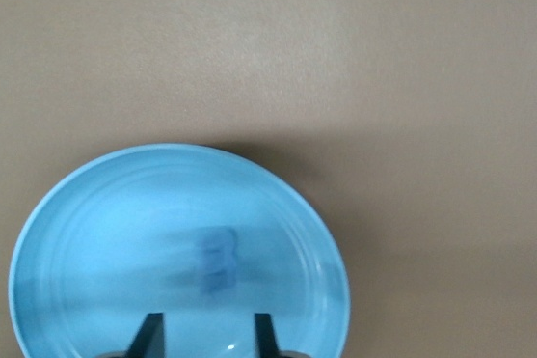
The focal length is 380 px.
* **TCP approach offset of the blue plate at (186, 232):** 5.8 cm.
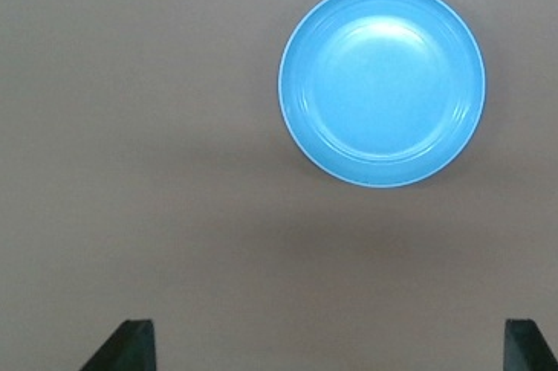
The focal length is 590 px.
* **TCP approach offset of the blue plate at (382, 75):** 42.1 cm.
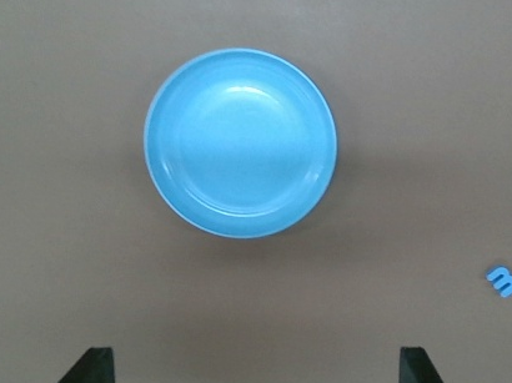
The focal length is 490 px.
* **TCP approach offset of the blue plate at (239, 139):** 35.3 cm.
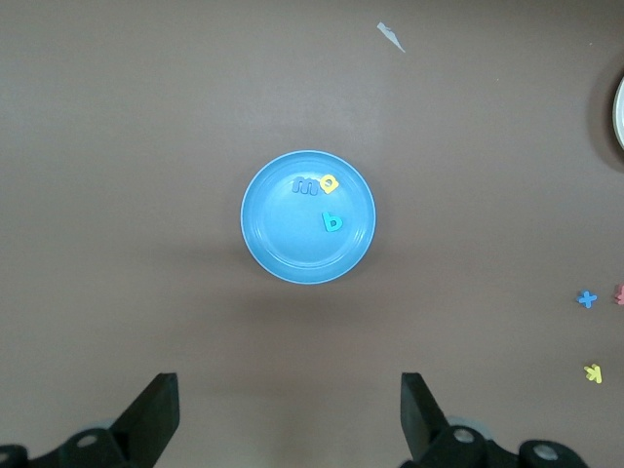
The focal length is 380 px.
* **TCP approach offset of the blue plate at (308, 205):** 40.7 cm.
